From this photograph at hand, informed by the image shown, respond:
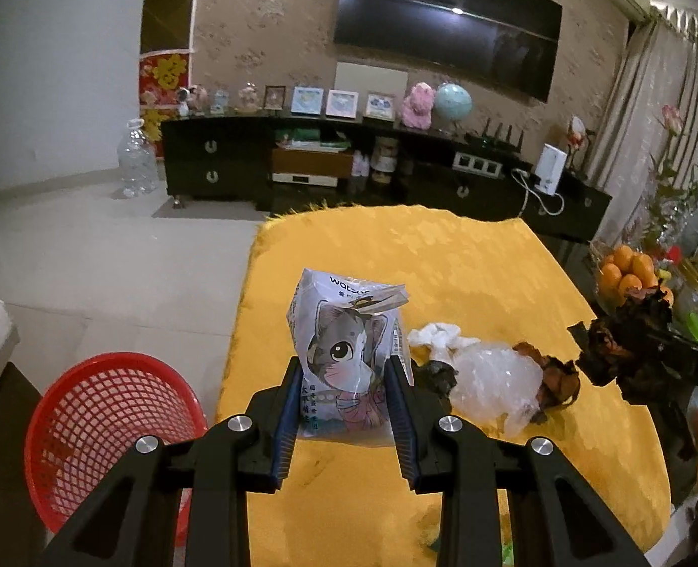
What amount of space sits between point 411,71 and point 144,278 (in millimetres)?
1550

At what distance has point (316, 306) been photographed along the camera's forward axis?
11.8cm

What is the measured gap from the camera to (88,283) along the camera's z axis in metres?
0.830

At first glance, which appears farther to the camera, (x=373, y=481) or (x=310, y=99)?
(x=310, y=99)

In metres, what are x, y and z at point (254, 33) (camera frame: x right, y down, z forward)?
(-0.468, -1.273, 1.135)

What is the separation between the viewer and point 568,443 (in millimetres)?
236

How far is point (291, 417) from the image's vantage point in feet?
0.300

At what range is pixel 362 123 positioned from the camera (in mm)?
1114

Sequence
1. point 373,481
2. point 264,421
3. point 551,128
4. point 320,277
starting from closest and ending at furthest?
point 264,421 < point 320,277 < point 373,481 < point 551,128

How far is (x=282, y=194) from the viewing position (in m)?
1.303

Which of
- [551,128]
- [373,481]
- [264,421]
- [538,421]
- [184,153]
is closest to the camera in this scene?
[264,421]

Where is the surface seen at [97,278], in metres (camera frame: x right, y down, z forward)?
(-0.914, -0.023, 0.854)

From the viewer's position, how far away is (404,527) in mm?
177

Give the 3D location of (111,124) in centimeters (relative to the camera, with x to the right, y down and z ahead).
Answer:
(-145.7, -99.8, 130.6)

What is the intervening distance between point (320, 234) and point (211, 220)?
94.9cm

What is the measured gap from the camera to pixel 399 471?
0.215 metres

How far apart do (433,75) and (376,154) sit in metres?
0.587

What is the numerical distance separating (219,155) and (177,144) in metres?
0.201

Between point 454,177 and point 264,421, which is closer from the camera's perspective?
point 264,421

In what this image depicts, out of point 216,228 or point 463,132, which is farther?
point 463,132

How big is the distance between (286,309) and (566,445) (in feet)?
1.147

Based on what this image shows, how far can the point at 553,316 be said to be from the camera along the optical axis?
0.401 m

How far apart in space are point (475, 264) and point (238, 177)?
1091 mm
